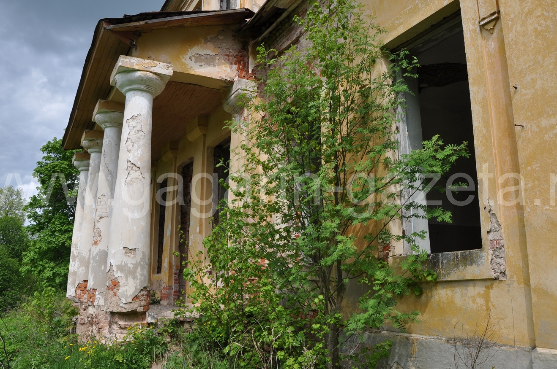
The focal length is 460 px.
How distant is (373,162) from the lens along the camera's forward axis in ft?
16.6

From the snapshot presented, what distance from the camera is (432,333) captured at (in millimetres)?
4256

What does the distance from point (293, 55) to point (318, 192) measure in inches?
77.9

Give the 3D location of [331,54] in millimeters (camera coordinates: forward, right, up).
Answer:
(4936, 570, 1413)

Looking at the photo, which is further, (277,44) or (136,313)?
(277,44)

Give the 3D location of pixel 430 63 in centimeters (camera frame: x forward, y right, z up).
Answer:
(622, 207, 166)

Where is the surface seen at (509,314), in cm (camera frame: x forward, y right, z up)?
(362, 184, -104)

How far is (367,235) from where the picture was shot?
4.80 meters

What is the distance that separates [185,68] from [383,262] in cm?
478

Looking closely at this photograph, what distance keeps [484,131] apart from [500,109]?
0.23 meters

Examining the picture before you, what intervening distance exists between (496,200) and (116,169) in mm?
6740

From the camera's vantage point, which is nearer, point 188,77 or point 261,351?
point 261,351

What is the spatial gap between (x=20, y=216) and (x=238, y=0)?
32.0m

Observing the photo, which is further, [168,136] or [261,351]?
[168,136]

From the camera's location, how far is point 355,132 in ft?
16.0

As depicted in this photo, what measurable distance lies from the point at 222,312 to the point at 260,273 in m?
0.74

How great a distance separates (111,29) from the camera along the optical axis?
6829mm

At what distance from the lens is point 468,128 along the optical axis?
27.9 ft

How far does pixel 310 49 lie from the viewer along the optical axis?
5.22m

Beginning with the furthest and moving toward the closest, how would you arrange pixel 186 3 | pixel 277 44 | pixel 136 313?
1. pixel 186 3
2. pixel 277 44
3. pixel 136 313

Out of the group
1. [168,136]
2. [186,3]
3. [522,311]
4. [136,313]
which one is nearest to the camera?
[522,311]

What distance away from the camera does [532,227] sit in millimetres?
3493

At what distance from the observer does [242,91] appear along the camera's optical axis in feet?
25.4
